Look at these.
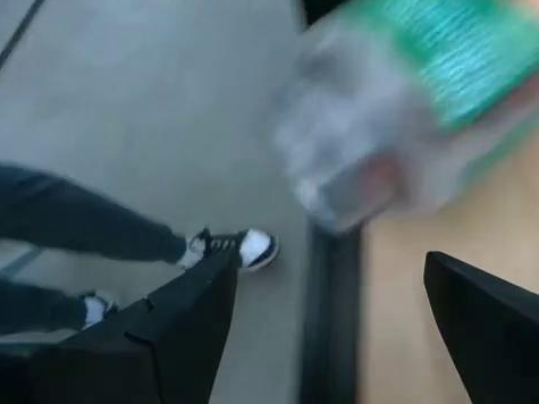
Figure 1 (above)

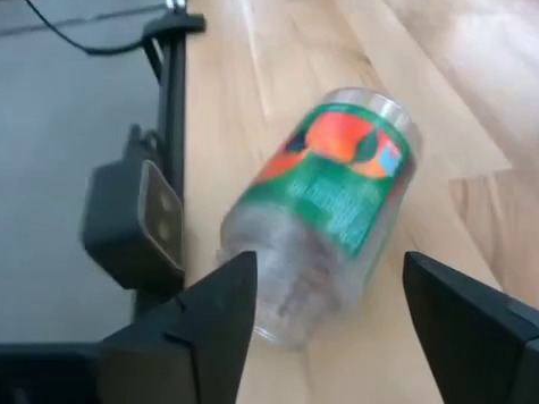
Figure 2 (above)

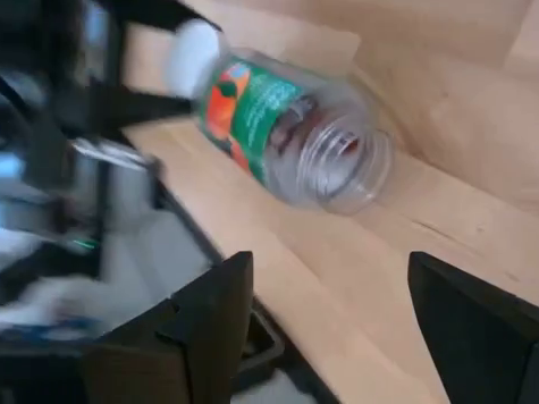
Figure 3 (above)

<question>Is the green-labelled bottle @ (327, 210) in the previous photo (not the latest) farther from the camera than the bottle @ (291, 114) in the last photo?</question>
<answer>no</answer>
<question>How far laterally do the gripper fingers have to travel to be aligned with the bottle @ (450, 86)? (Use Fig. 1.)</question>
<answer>2.2 cm right</answer>
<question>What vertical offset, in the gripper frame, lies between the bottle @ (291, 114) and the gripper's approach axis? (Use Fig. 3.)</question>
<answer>3.5 cm up</answer>
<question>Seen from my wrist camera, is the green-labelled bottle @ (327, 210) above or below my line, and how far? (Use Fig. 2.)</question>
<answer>0.5 cm up</answer>
